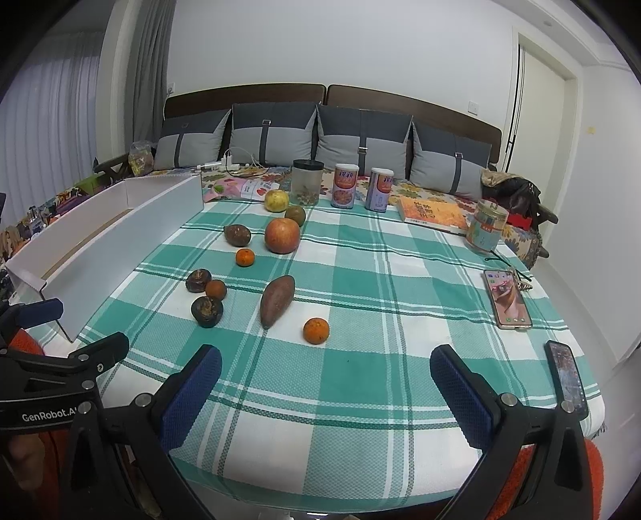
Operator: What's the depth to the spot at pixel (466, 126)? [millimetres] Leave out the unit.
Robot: 1282
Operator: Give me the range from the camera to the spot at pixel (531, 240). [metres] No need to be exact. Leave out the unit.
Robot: 1.02
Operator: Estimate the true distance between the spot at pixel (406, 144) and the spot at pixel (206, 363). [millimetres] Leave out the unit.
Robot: 1617
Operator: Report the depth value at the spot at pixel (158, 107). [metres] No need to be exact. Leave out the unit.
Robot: 1.30
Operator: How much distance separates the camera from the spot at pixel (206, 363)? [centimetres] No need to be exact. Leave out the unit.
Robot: 9
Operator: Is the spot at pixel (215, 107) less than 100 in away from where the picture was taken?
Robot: Yes
